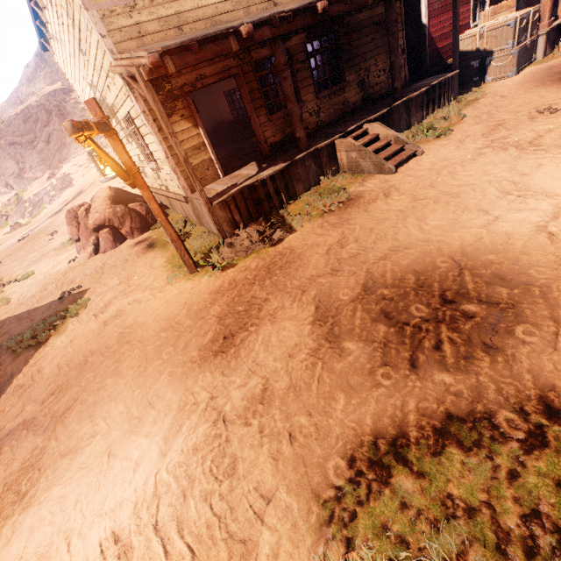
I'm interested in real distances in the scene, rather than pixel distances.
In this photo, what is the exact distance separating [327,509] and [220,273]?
4379 millimetres

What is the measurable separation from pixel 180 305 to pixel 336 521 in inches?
164

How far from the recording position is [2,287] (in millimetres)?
10531

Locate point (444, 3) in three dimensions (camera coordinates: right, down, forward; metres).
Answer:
(6.53, -11.02, 11.14)

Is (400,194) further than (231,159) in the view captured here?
No

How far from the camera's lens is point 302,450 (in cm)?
254

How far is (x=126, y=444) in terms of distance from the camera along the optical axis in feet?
10.4

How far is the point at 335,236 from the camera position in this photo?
214 inches

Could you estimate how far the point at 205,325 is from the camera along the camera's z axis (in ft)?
14.7

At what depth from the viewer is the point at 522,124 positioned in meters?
6.73

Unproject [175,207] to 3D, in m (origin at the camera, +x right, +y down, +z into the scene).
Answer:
(-3.95, -2.76, 10.59)

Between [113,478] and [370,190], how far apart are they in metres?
6.78

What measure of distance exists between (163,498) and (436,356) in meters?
2.95

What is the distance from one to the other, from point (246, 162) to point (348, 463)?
28.5 feet

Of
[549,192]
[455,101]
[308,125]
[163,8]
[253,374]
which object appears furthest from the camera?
[455,101]

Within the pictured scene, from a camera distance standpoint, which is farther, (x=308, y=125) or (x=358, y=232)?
(x=308, y=125)

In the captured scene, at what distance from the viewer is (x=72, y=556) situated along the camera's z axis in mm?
2453

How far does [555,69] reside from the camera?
948cm

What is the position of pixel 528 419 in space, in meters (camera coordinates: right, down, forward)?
(1.92, 1.08, 2.17)

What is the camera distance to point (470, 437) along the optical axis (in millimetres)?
2201

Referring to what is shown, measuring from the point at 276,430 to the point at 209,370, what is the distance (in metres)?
1.35

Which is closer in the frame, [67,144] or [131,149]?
[131,149]

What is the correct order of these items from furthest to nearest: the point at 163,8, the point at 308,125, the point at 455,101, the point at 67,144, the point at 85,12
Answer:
the point at 67,144, the point at 455,101, the point at 308,125, the point at 163,8, the point at 85,12
